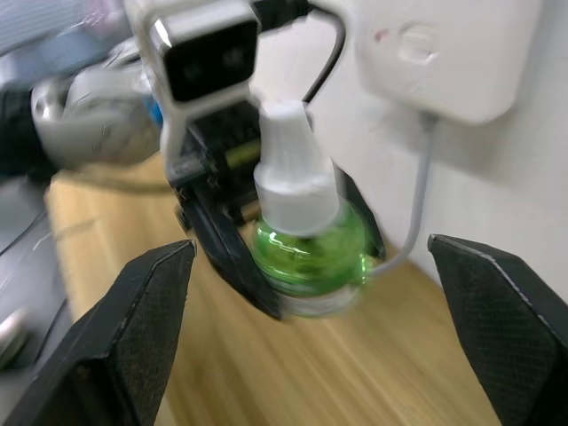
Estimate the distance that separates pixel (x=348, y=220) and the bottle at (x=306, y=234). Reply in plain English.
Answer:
The vector from pixel (x=348, y=220) to the bottle at (x=306, y=234) has a length of 1.9 cm.
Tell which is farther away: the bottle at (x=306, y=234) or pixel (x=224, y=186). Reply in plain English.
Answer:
Seen from the camera, of the bottle at (x=306, y=234) and pixel (x=224, y=186) the further one is pixel (x=224, y=186).
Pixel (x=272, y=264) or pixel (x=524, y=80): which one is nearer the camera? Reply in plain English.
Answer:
Between pixel (x=524, y=80) and pixel (x=272, y=264), the nearer to the camera turns out to be pixel (x=272, y=264).
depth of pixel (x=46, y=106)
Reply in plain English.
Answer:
The z-distance from the camera to pixel (x=46, y=106) is 21.6 cm.
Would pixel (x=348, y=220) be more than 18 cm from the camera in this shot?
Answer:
no
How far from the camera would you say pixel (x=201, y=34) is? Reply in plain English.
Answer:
As far as I can tell, pixel (x=201, y=34) is 12.9 cm from the camera.
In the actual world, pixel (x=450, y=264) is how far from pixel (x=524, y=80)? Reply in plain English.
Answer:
A string stretched from pixel (x=450, y=264) to pixel (x=524, y=80) would measure 15.4 cm.
